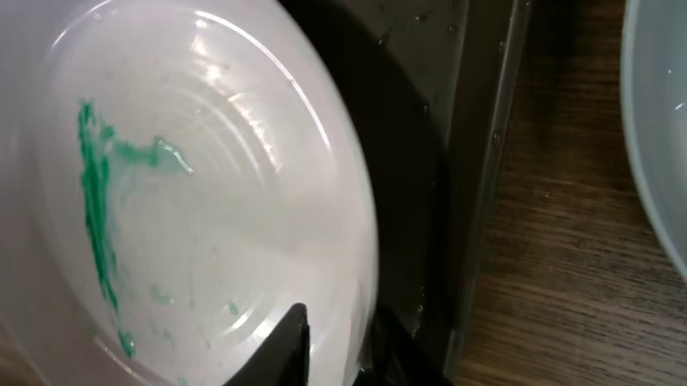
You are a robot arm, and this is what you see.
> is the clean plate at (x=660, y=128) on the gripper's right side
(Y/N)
Y
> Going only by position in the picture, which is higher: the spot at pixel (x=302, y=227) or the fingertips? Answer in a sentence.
The spot at pixel (x=302, y=227) is higher in the picture.
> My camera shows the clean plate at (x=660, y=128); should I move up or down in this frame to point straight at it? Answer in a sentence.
In my own camera frame, to point at the clean plate at (x=660, y=128) I have to go up.
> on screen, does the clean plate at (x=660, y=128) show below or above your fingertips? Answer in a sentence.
The clean plate at (x=660, y=128) appears above the fingertips in the image.
